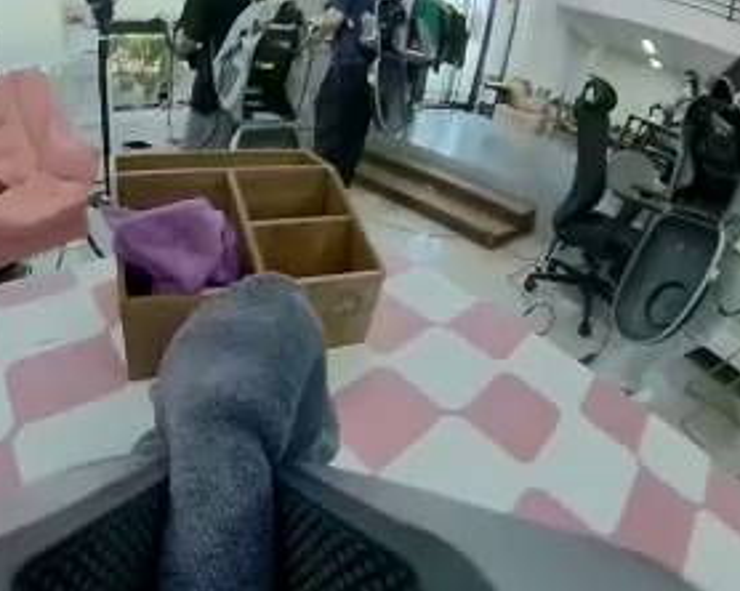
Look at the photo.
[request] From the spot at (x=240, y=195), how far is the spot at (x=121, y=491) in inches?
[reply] 11.1
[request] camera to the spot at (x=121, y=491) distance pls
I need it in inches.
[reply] 2.7
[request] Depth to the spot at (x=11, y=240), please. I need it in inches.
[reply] 38.1
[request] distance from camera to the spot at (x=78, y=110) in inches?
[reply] 74.5
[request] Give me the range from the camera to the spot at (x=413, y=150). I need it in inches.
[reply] 134.3
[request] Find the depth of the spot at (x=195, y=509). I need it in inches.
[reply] 3.1
